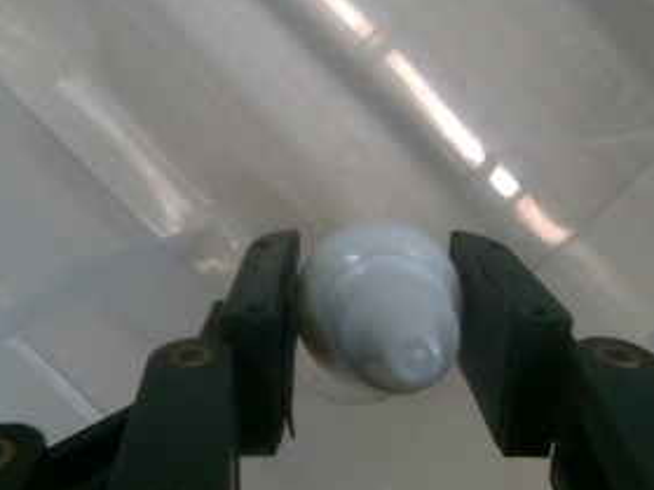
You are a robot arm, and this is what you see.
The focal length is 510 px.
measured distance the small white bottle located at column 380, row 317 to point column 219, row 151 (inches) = 5
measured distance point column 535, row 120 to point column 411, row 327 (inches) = 5
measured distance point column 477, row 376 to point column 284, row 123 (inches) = 5
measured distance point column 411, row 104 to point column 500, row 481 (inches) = 6
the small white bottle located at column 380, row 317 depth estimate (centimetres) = 8
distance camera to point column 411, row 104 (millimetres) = 176
